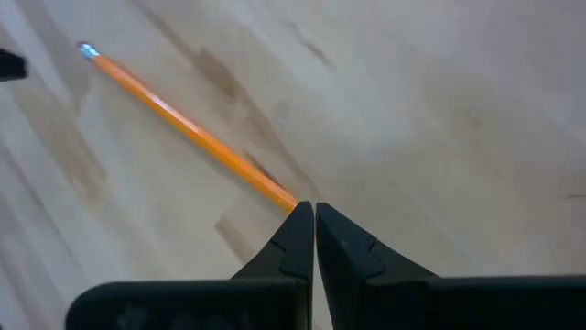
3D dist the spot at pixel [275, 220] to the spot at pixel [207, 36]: 9.7 centimeters
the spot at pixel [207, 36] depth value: 14.8 centimeters
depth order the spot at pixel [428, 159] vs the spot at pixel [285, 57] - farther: The spot at pixel [285, 57]
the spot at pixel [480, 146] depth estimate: 10.1 centimeters
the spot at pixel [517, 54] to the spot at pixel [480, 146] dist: 3.0 centimeters
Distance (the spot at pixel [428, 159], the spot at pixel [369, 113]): 2.8 centimeters
